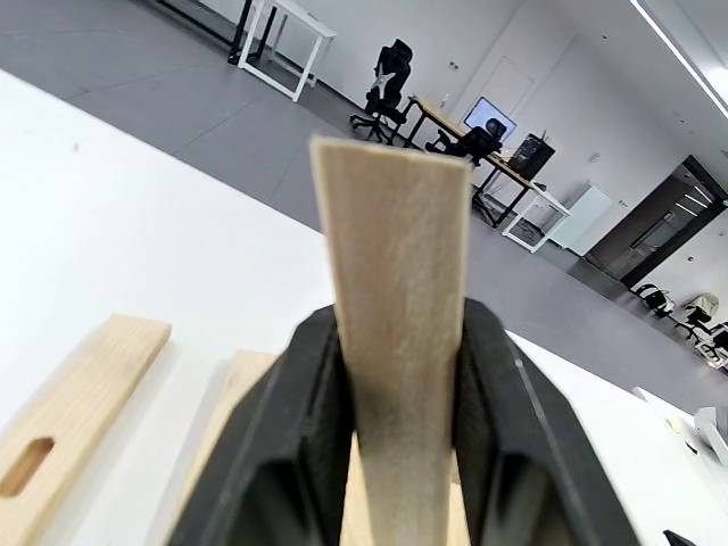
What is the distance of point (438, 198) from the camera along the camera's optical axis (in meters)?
0.06

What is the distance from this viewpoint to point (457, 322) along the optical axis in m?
0.07

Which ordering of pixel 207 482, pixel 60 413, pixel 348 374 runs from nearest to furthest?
1. pixel 207 482
2. pixel 348 374
3. pixel 60 413

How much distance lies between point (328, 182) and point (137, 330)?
268 mm

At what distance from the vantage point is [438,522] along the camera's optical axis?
89 millimetres

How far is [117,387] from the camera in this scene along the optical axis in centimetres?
22.1

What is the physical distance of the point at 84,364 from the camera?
22.3 cm

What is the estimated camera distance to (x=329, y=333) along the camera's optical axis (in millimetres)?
70

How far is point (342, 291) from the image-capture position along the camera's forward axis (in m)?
0.06

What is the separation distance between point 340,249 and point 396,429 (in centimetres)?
4.0

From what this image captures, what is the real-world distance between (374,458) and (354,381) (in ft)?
0.07

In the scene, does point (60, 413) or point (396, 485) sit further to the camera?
point (60, 413)

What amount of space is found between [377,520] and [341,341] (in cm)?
5.5

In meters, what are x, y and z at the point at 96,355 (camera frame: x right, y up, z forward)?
(-0.188, -0.043, 0.231)

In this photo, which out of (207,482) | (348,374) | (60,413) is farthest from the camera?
(60,413)

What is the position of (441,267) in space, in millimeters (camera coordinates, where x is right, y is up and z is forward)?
(12, 4, 61)

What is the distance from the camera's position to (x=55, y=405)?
196 millimetres

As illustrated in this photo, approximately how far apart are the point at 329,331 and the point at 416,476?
40 mm

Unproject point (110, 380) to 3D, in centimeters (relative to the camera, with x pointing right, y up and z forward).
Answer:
(-17.1, -5.8, 22.2)

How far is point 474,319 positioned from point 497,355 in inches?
0.42

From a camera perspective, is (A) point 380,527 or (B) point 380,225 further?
(A) point 380,527

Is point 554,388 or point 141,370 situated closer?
point 554,388

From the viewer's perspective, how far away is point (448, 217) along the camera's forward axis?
5.9cm
